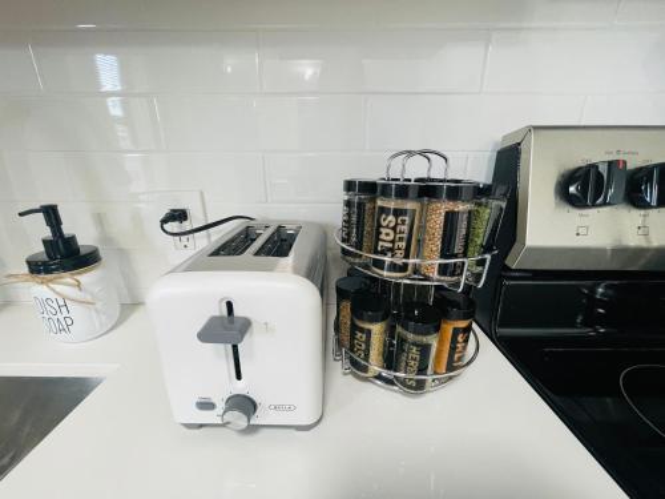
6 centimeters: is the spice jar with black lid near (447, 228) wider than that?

Nope.

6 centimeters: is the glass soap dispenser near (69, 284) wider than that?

Yep.

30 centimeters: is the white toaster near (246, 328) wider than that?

Nope.

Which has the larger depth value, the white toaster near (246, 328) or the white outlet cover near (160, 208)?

The white outlet cover.

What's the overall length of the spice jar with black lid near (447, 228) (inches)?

3.9 inches.

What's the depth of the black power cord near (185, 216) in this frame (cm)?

53.9 centimeters.

